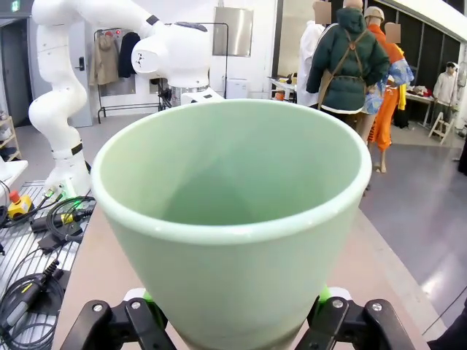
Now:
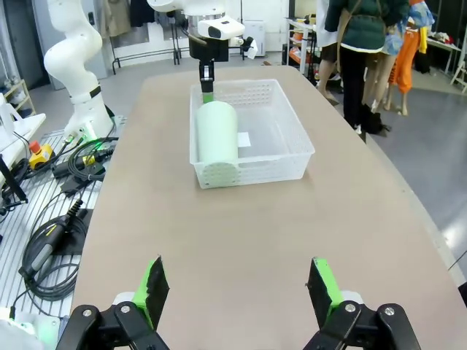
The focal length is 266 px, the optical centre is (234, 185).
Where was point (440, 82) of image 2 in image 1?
[418, 136]
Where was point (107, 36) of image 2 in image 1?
[95, 83]
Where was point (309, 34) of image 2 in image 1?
[290, 94]
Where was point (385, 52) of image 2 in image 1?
[365, 111]
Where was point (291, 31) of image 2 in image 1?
[273, 91]
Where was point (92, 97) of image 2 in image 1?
[73, 154]
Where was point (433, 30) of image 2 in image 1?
[411, 84]
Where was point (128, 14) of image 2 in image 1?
[116, 63]
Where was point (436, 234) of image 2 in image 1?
[416, 289]
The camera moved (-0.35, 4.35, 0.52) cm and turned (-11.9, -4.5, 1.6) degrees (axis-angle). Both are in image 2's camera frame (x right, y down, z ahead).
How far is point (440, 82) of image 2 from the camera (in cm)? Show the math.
Same point in image 1: (418, 136)
Lens distortion: too large to triangulate
Depth ≈ 332.5 cm
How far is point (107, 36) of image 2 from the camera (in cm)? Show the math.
Same point in image 1: (95, 83)
Lens distortion: too large to triangulate
Depth ≈ 303.6 cm
